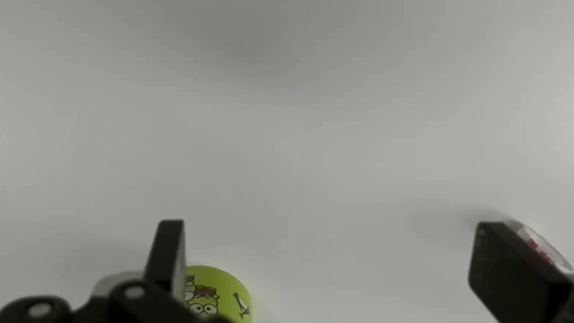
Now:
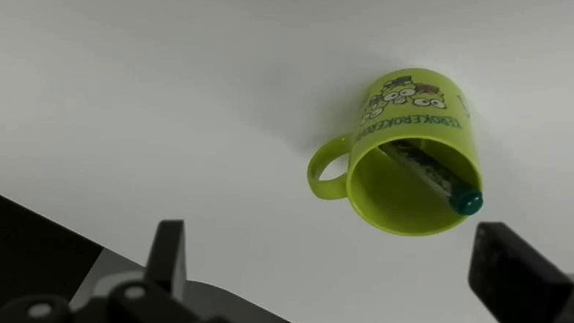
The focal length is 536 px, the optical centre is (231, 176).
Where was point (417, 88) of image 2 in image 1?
[197, 290]
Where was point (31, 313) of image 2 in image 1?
on the gripper
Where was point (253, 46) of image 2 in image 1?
[53, 244]
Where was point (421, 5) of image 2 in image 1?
[198, 216]
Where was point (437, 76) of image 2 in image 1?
[219, 274]
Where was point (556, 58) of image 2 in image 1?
[314, 260]
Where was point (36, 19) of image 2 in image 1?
out of view
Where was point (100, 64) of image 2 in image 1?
out of view
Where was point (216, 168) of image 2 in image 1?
out of view
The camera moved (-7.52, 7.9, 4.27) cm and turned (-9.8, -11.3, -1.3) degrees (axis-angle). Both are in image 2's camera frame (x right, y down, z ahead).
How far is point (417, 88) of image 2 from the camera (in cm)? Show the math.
In image 1: (197, 290)
Lens distortion: small
Corrected for the turn = (197, 290) rotated by (9.8, 11.3, 1.3) degrees = (302, 197)
Parallax in x = 302 - 417 = -115 px
Pixels from centre = 302 - 231 = 71 px
Depth = (focal length · move right - pixels from centre · move ahead) / parallax = (536 · (-7.52) - 71 · 4.27) / (-115) = (-4030.72 - 303.17) / (-115) = -4333.89 / (-115) = 37.7 cm
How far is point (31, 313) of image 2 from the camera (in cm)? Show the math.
In image 1: it moves with the camera, so can't triangulate
Estimated depth ≈ 10.6 cm
